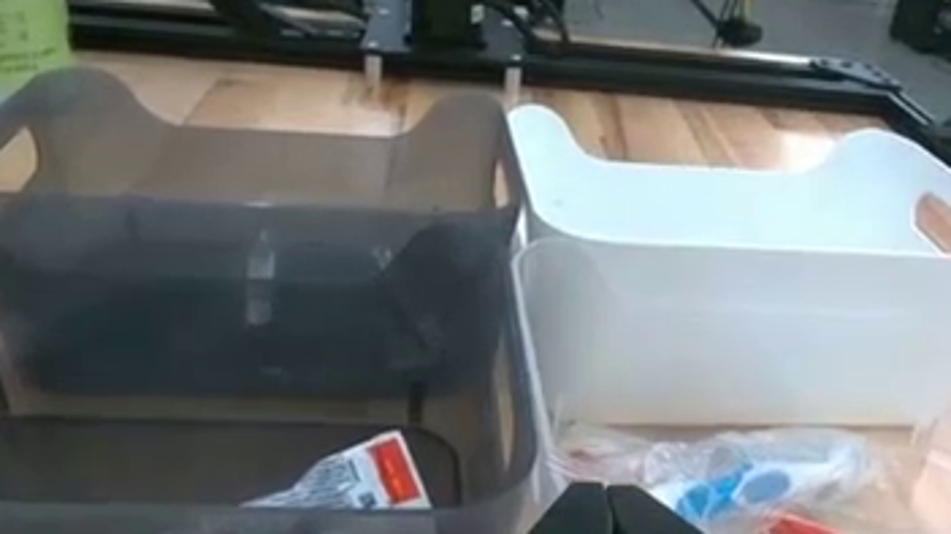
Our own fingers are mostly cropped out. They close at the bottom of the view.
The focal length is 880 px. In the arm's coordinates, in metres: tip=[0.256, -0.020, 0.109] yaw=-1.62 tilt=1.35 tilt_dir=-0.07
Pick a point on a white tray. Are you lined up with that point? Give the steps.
White tray: at (762, 280)
Going straight down, the gripper lands: below the image
Offset right in the image ≈ 0.073 m
Offset up in the image ≈ 0.189 m
Image right, in the arm's axes = (cos(yaw), sin(yaw)) = (cos(-1.62), sin(-1.62)) = (-0.049, -0.999)
Image up, in the arm's axes = (-sin(yaw), cos(yaw)) = (0.999, -0.049)
Move = offset right × image right + offset up × image up = 0.073 × (-0.049, -0.999) + 0.189 × (0.999, -0.049) = (0.185, -0.082) m
New position = tip + move = (0.256, -0.020) + (0.185, -0.082) = (0.441, -0.102) m
Distance to move = √(0.185² + (-0.082)²) = 0.202 m
Lined up (within 0.02 m)? 0.202 ≥ 0.02, so no
